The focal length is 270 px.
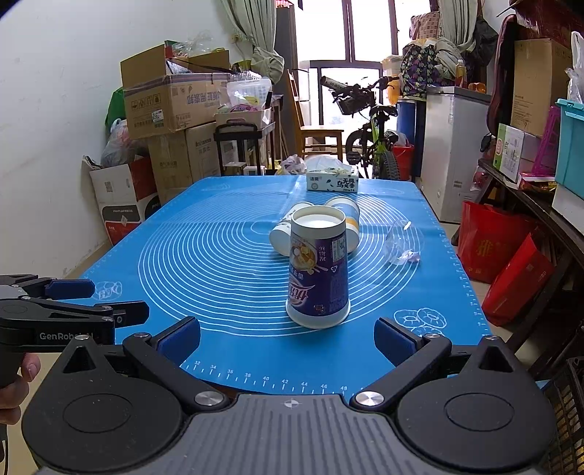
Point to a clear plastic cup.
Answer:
[402, 243]

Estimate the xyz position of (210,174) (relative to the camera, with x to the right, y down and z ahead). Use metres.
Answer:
(-0.363, -0.354, 1.116)

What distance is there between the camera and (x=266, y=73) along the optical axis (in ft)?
5.176

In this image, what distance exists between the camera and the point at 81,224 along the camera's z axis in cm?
108.8

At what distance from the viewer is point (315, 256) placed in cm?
26.1

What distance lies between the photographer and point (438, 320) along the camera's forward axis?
29.4cm

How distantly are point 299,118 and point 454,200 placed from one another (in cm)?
127.5

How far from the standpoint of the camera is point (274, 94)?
1762 millimetres

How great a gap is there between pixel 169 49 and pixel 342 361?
1851mm

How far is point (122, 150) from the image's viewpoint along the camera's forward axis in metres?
1.018

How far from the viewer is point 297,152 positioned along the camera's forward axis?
2.117 meters

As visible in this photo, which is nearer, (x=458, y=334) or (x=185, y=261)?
(x=458, y=334)

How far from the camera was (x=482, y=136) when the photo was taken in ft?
3.618

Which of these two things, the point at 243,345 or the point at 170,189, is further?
the point at 170,189

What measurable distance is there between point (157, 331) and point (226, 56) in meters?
1.290

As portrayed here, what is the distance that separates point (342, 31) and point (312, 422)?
11.137 ft

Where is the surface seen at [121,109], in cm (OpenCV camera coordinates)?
(-86.1, -73.3, 101.6)

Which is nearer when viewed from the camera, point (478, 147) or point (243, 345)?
point (243, 345)
